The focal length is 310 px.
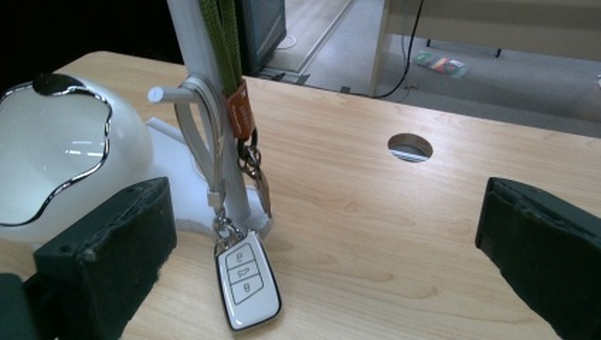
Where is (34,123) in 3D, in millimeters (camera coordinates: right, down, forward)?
(-225, -40, 260)

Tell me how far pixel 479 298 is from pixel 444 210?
0.08 meters

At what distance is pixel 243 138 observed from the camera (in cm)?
19.6

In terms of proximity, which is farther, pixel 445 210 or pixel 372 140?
pixel 372 140

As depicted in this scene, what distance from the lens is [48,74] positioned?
22.9cm

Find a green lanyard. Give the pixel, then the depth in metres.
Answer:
(223, 43), 0.152 metres

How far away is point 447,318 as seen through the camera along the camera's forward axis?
0.22 metres

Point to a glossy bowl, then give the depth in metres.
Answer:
(55, 155), 0.273 metres

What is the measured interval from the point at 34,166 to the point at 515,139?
1.602ft

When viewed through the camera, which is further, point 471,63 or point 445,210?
point 471,63

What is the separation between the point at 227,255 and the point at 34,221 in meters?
0.12

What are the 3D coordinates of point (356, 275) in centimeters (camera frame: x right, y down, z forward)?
(4.5, 8.2, 24.0)

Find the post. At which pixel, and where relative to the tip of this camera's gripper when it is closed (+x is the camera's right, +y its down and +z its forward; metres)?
[204,106], offset (-0.062, -0.044, 0.059)

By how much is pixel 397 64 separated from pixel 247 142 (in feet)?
5.69

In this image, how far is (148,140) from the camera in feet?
0.83

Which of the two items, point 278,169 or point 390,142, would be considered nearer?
point 278,169

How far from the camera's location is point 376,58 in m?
1.41

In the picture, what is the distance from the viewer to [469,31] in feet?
3.94

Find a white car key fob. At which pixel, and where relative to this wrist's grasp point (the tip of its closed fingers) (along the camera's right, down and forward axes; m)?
[245, 279], offset (-0.046, 0.068, 0.102)

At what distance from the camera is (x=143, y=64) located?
495 mm

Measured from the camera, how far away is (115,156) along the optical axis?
0.701 feet
